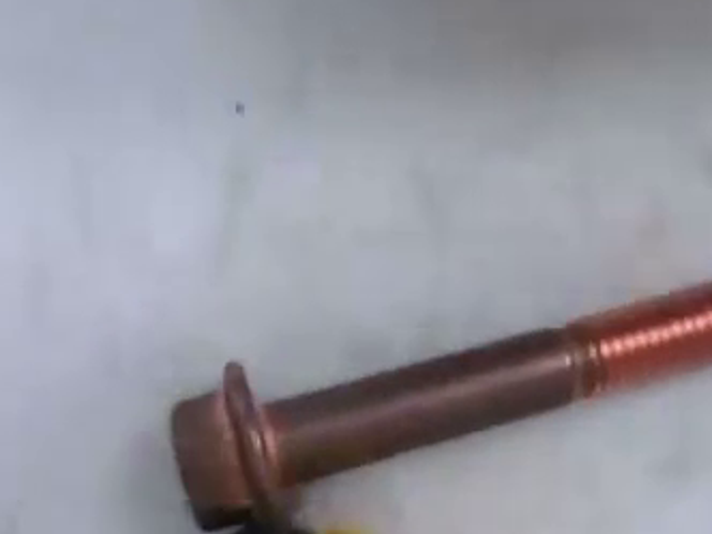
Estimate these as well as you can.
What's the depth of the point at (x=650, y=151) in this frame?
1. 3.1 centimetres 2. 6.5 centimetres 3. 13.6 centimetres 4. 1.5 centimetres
3.
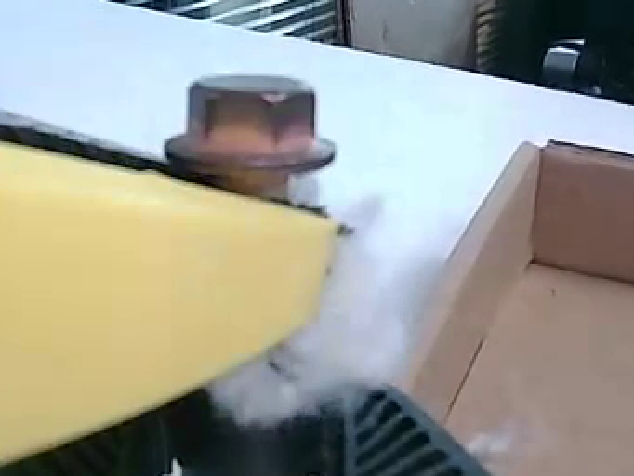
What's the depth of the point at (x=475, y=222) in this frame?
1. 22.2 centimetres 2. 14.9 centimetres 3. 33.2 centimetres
1.
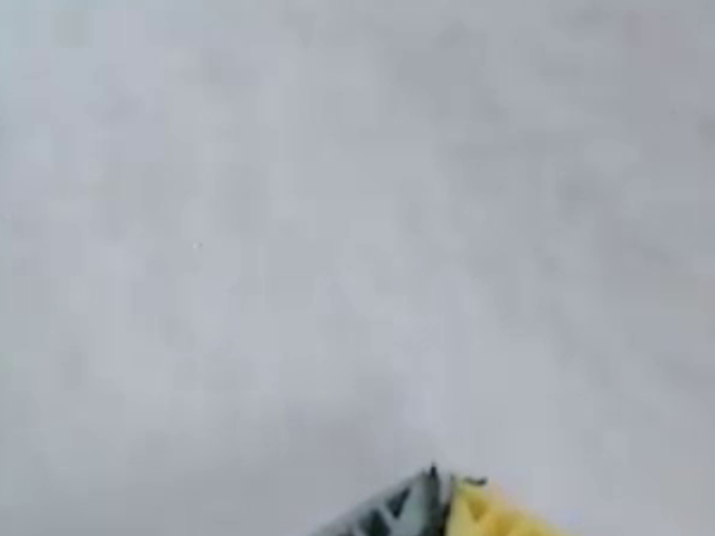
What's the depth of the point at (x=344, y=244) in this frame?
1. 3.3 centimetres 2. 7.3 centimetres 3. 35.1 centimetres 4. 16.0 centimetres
4.
